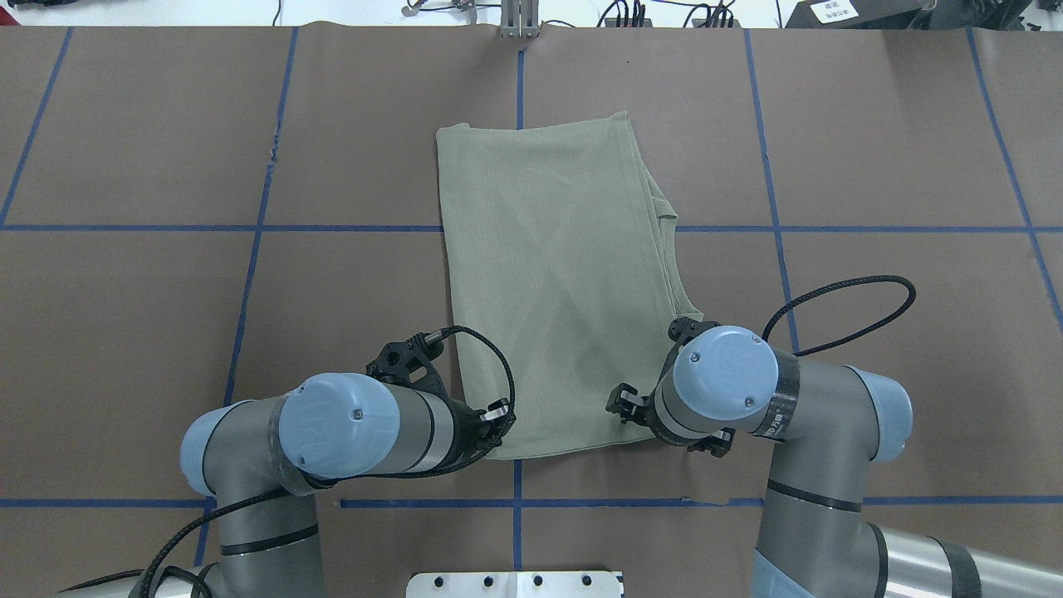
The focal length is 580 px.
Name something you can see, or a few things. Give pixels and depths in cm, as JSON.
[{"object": "aluminium frame post", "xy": [519, 18], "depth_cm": 99.1}]
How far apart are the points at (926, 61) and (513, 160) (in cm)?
75.6
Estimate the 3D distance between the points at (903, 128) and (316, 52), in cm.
101.3
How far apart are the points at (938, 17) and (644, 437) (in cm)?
104.9
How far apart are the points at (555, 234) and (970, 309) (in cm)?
62.5
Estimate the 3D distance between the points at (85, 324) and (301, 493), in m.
0.59
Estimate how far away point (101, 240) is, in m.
0.89
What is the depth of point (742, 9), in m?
1.20
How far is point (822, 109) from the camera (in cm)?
98.3
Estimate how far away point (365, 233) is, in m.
0.89
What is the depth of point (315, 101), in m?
0.98
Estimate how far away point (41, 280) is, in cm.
85.7
